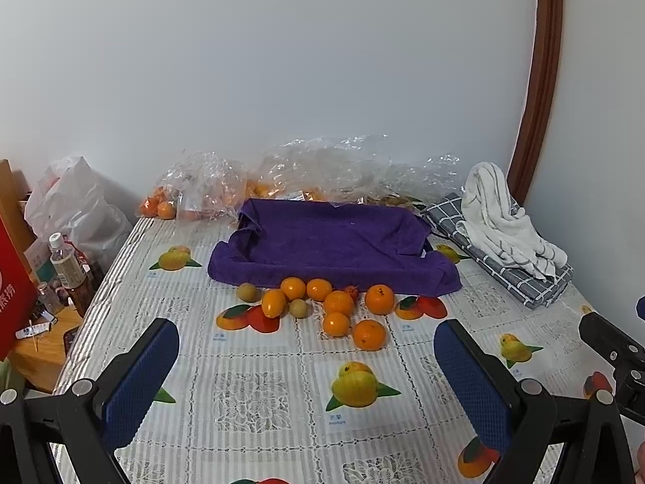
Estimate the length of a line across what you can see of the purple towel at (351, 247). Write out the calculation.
Real size ~ 34.4 cm
Edges: (228, 241), (439, 252)
Size in pixels = sqrt((439 - 228)**2 + (252 - 241)**2) = 211 px
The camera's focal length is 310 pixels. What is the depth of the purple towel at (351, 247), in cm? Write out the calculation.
Depth = focal length * real size / size in pixels = 310 * 34.4 / 211 = 50.5 cm
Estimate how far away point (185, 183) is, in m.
0.564
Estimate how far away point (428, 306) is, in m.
0.425
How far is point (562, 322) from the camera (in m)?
0.381
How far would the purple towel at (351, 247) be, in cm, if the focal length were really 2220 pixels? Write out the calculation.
Depth = focal length * real size / size in pixels = 2220 * 34.4 / 211 = 361.9 cm
